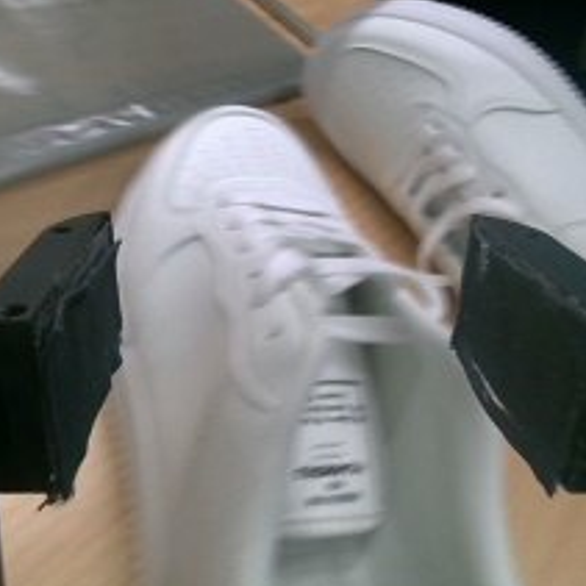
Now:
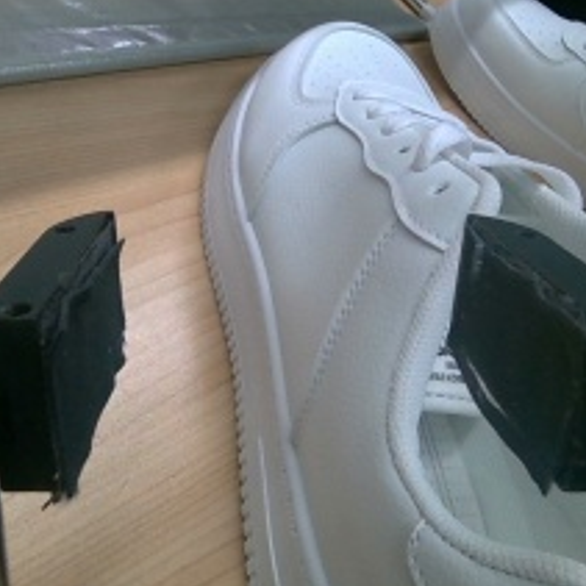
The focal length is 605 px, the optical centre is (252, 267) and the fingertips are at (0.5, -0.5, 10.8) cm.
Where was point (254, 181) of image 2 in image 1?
[133, 303]
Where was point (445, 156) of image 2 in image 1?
[287, 286]
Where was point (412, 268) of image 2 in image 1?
[248, 427]
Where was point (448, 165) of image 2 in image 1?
[286, 300]
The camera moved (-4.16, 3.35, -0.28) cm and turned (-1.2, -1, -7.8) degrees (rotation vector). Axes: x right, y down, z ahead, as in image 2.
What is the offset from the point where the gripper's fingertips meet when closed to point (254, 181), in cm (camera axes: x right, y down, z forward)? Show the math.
Match in image 1: (133, 303)
Lens distortion: small
Without the rotation = (133, 303) rotated by (1.2, 1, 7.8) degrees = (141, 275)
Disparity in x = 141 - 254 = -113 px
Pixels from centre = 141 - 252 = -111 px
Depth = (focal length · move right - pixels from centre · move ahead) / disparity = (605 · (-4.16) - (-111) · (-0.28)) / (-113) = (-2516.8 - 31.08) / (-113) = -2547.88 / (-113) = 22.5 cm
Right of the camera = (x - centre x) · depth / focal length = (254 - 252) · 22.5 / 605 = 0.1 cm
Down from the camera = (y - centre y) · depth / focal length = (181 - 267) · 22.5 / 605 = -3.2 cm
From the fingertips = (right, down, depth) - fingertips = (0.1, -3.2, 22.5) - (0.5, -0.5, 10.8) = (-0.4, -2.7, 11.7) cm
Between the fingers? no
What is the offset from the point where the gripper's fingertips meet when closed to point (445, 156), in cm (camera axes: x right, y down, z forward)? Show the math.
Match in image 1: (287, 286)
Lens distortion: small
Without the rotation = (287, 286) rotated by (1.2, 1, 7.8) degrees = (296, 279)
Disparity in x = 296 - 445 = -149 px
Pixels from centre = 296 - 252 = 44 px
Depth = (focal length · move right - pixels from centre · move ahead) / disparity = (605 · (-4.16) - 44 · (-0.28)) / (-149) = (-2516.8 - (-12.32)) / (-149) = -2504.48 / (-149) = 16.8 cm
Right of the camera = (x - centre x) · depth / focal length = (445 - 252) · 16.8 / 605 = 5.4 cm
Down from the camera = (y - centre y) · depth / focal length = (156 - 267) · 16.8 / 605 = -3.1 cm
From the fingertips = (right, down, depth) - fingertips = (5.4, -3.1, 16.8) - (0.5, -0.5, 10.8) = (4.9, -2.6, 6.0) cm
Between the fingers? no
